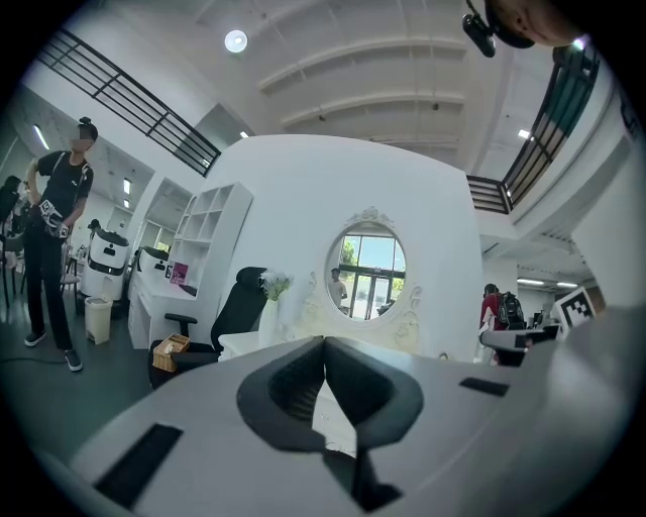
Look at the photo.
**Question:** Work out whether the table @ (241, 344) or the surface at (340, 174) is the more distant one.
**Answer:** The surface at (340, 174)

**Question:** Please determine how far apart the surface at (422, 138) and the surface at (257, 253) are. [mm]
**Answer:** About 4776 mm

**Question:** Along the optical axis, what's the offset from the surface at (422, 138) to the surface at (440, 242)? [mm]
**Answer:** About -2221 mm

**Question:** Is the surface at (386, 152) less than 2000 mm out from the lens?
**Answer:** Yes

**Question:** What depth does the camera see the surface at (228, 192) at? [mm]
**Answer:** About 1364 mm

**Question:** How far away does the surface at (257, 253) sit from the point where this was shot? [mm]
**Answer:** About 1234 mm

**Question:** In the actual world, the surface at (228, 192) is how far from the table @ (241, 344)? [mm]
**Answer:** About 1464 mm

